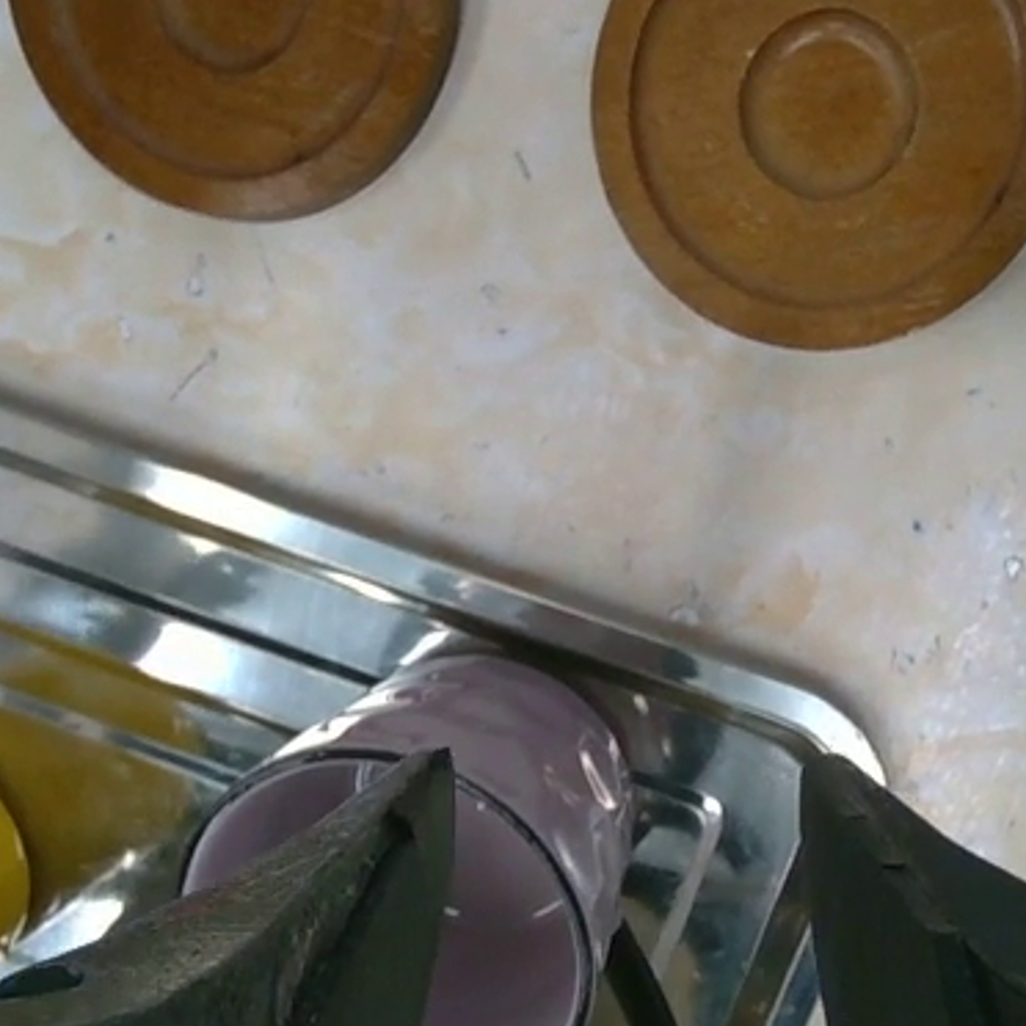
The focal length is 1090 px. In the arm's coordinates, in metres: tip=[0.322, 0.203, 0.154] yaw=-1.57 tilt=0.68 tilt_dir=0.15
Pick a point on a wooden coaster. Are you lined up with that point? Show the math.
Wooden coaster: at (834, 128)
Going straight down, the gripper lands at: (698, 588)
Error right in the image ≈ 0.031 m
Error up in the image ≈ 0.110 m
Image right, in the arm's axes = (cos(yaw), sin(yaw)) = (cos(-1.57), sin(-1.57)) = (0.001, -1.000)
Image up, in the arm's axes = (-sin(yaw), cos(yaw)) = (1.000, 0.001)
Move = error right · image right + error up · image up = 0.031 · (0.001, -1.000) + 0.110 · (1.000, 0.001) = (0.110, -0.031) m
Goal = tip + move = (0.322, 0.203) + (0.110, -0.031) = (0.432, 0.172) m
Distance to move = √(0.110² + (-0.031)²) = 0.114 m
Lined up (within 0.02 m)? 0.114 ≥ 0.02, so no
